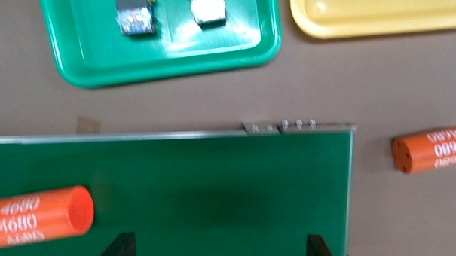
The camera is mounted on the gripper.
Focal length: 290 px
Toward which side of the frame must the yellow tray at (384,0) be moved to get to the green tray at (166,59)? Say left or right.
left
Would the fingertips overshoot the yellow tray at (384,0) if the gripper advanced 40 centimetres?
Yes.
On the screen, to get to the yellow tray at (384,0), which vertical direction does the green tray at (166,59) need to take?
up
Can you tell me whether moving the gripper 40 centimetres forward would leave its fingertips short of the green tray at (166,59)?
No.
